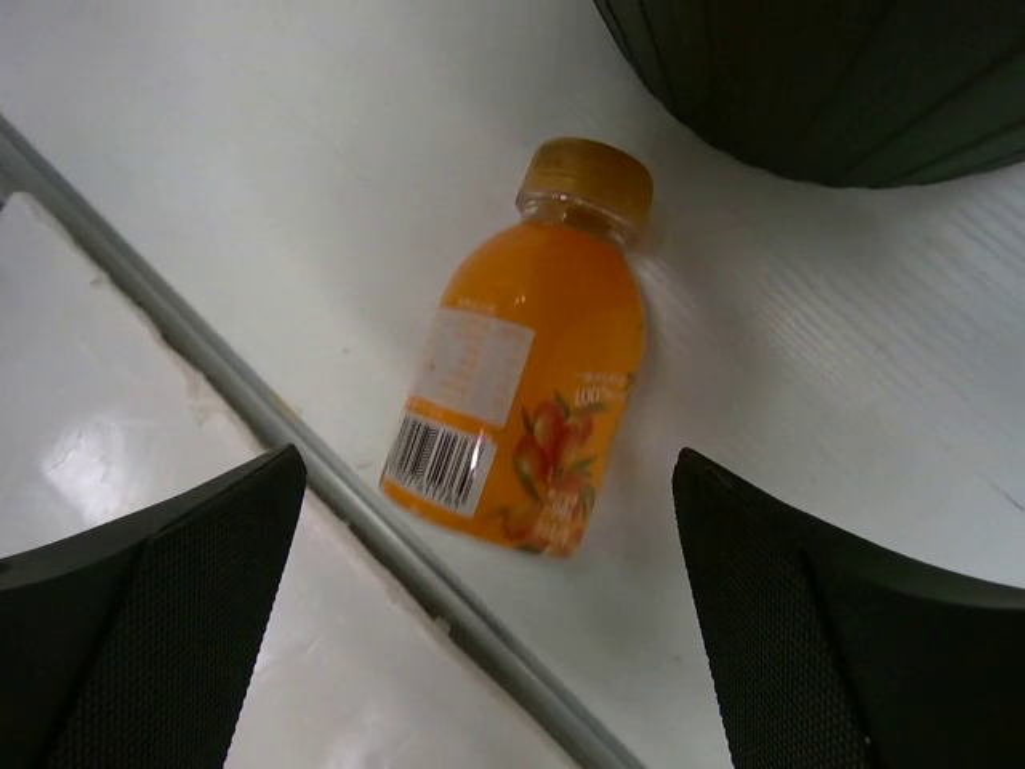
Measured along its longest side, the orange bottle at (529,385) is about 11.7 cm.
The estimated width of the orange bottle at (529,385) is 6.0 cm.
Of the orange bottle at (529,385) and the metal strip at (239,377), the one farther from the camera is the metal strip.
